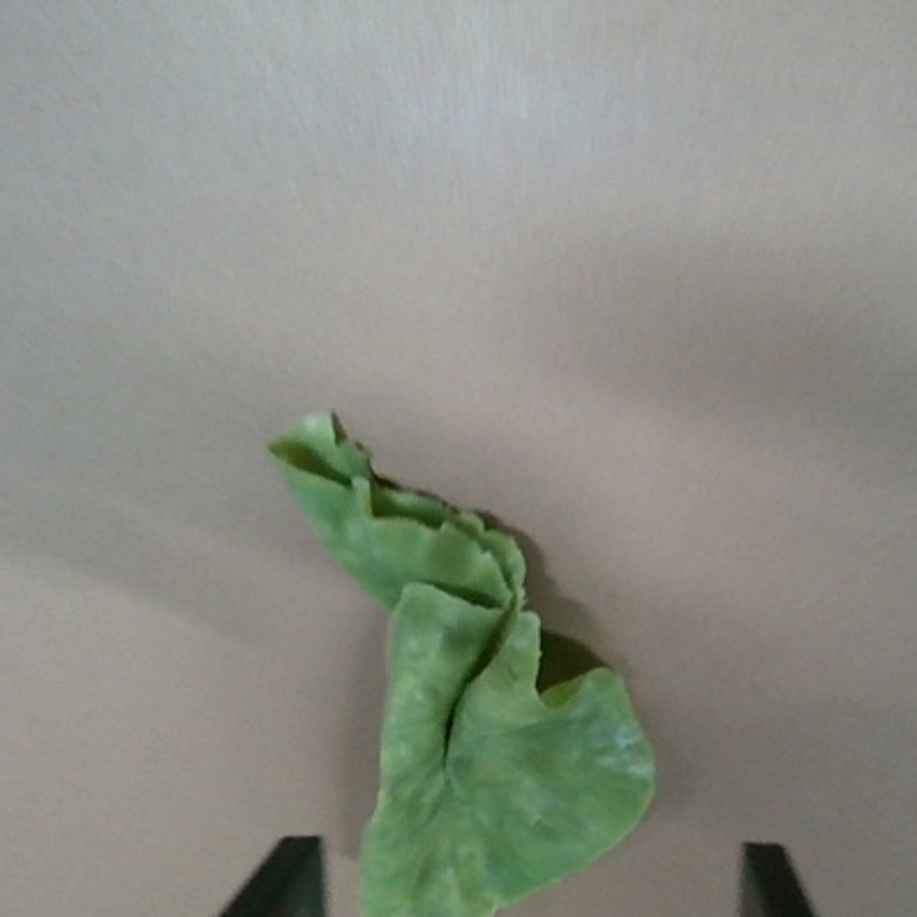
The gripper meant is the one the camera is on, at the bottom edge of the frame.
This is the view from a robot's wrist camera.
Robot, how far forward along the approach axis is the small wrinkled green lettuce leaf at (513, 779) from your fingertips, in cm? 6.7
